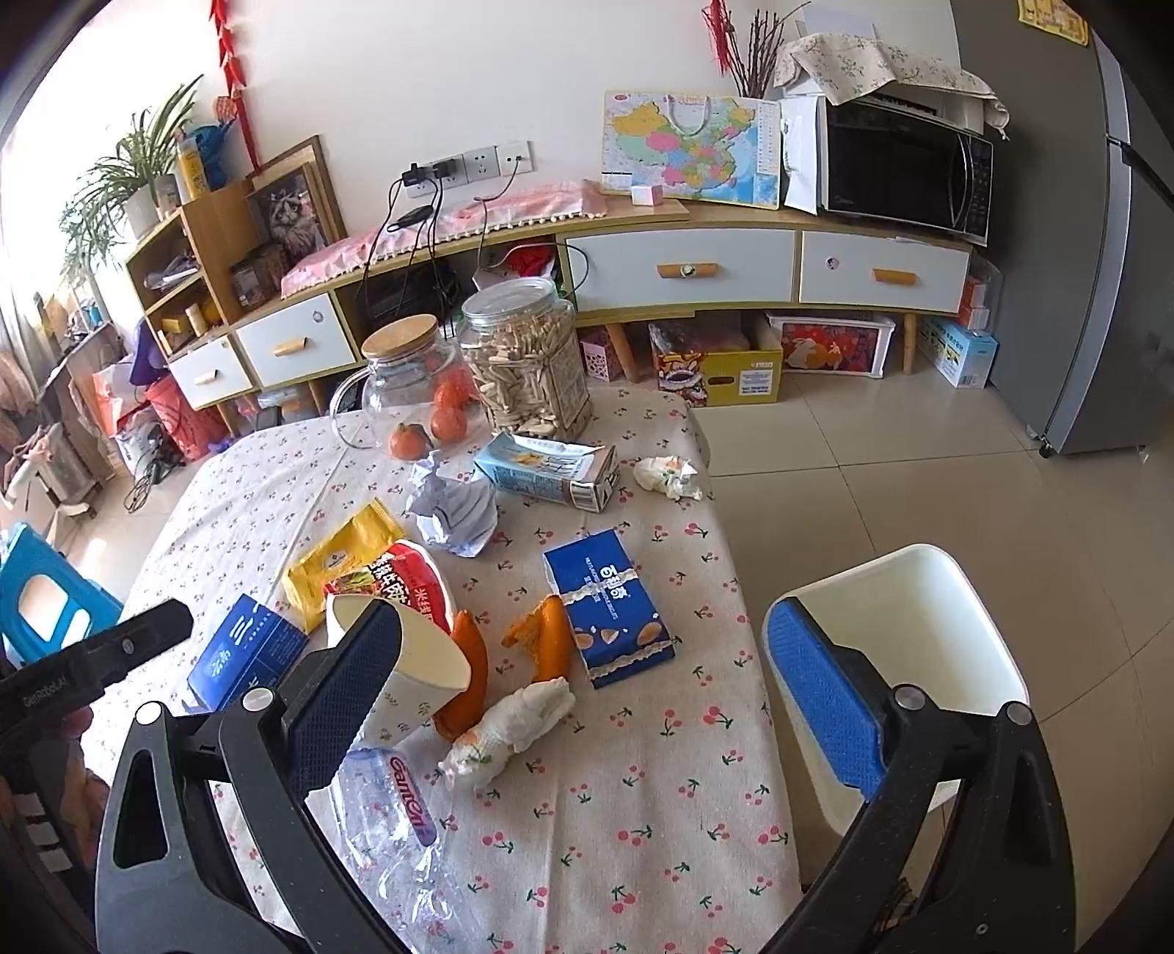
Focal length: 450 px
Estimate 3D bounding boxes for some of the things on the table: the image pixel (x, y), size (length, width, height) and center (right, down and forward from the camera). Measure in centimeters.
1. dark blue box: [620, 633], [10.1, 5.6, 2.4], [1.2, 8.9, 30.0] cm

